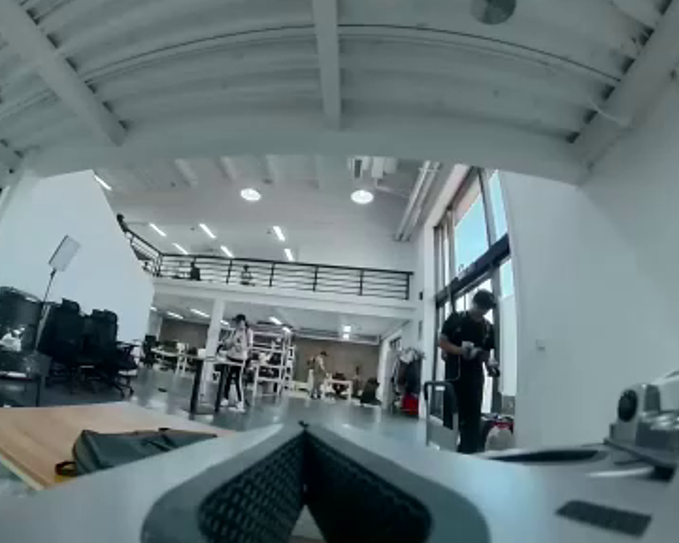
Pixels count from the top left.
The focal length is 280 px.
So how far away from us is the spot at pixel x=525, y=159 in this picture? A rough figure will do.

192 centimetres

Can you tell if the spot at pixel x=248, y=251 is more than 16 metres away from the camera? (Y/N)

N

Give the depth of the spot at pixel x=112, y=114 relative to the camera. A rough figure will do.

183 centimetres

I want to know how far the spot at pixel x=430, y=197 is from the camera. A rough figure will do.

615 centimetres

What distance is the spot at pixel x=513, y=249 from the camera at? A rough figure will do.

303 centimetres

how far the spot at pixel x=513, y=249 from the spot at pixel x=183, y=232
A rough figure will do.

799 centimetres

